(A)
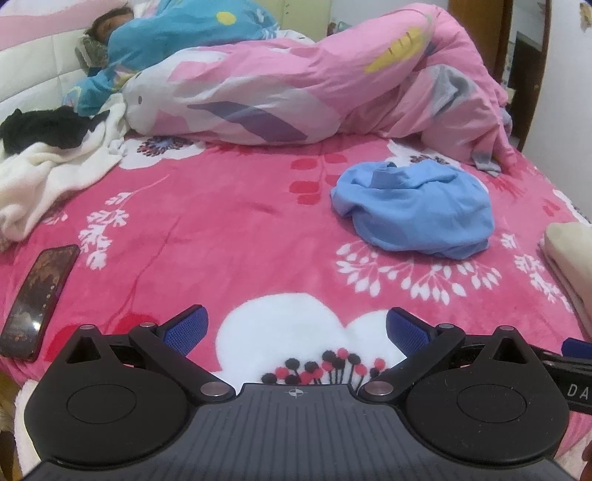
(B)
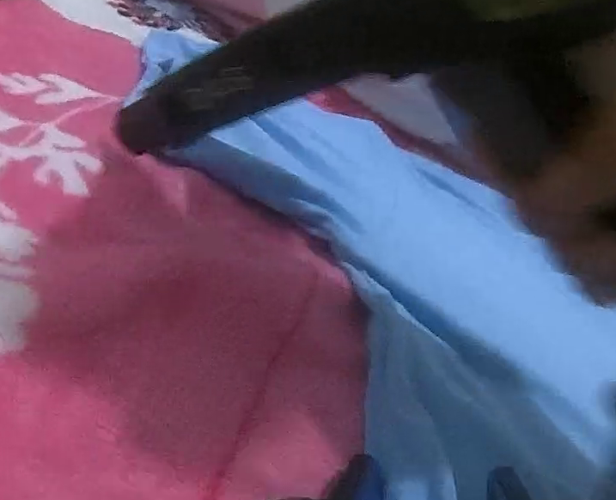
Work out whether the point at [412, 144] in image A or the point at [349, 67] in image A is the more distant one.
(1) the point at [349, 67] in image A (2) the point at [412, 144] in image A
(2) the point at [412, 144] in image A
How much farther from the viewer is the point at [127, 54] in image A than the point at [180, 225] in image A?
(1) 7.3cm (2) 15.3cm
(2) 15.3cm
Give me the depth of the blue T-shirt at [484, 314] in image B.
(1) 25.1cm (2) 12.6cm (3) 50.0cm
(1) 25.1cm
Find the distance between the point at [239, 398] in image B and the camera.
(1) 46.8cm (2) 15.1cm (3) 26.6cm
(2) 15.1cm
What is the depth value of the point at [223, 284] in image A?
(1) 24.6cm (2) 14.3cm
(1) 24.6cm
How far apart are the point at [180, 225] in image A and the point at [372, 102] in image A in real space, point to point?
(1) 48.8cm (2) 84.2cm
(1) 48.8cm
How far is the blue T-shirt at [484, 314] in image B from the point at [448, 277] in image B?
2.2cm.
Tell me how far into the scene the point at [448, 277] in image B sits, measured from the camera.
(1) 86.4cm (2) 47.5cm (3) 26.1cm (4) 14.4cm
(3) 26.1cm
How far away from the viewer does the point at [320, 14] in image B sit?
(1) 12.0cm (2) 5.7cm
(1) 12.0cm
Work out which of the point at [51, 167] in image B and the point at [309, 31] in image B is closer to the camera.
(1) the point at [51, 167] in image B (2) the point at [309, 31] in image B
(2) the point at [309, 31] in image B
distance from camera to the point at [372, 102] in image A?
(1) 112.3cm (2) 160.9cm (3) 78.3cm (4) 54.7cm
(4) 54.7cm
